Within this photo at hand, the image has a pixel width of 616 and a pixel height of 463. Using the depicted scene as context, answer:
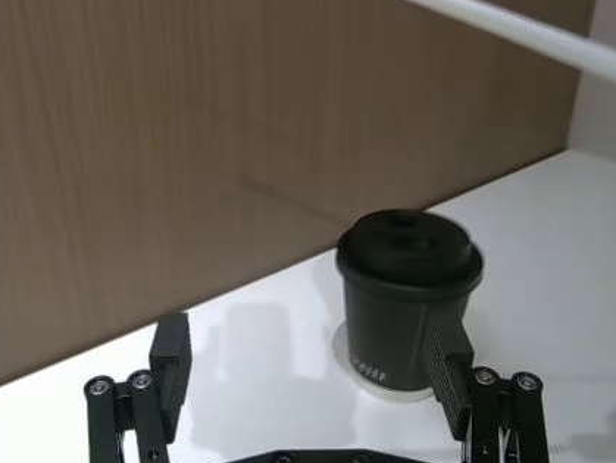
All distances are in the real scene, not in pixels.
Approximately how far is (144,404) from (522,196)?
517 millimetres

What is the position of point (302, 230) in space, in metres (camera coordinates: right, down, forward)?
(-0.005, -0.002, 0.496)

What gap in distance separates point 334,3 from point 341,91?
0.069 metres

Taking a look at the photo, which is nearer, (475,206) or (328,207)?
(328,207)

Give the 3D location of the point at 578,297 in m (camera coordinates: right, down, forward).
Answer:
(0.200, 0.049, 0.436)

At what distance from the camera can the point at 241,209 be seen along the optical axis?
17.56 inches

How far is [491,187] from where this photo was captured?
0.605 m

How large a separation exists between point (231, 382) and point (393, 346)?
10.7 cm

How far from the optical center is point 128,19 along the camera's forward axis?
1.107 feet

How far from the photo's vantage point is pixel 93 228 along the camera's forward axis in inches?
14.76

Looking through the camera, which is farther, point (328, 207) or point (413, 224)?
point (328, 207)

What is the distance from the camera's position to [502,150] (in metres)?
0.643

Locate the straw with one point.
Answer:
(452, 3)

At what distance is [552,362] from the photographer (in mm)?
374

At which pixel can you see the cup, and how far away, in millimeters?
[407, 319], 325 millimeters

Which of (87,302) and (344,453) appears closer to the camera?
(344,453)

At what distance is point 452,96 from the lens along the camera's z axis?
552 millimetres

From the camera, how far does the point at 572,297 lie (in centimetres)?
43.6

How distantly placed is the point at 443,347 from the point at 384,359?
0.625ft
